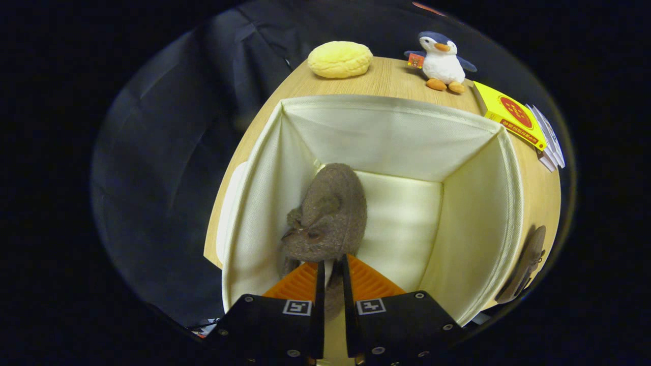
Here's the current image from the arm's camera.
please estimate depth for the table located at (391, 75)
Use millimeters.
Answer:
321 millimeters
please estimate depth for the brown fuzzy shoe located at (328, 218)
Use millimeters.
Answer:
151 millimeters
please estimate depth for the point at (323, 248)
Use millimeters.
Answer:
136 millimeters
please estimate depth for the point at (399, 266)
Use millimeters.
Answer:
204 millimeters
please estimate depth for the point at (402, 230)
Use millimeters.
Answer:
216 millimeters
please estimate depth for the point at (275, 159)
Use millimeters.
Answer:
132 millimeters
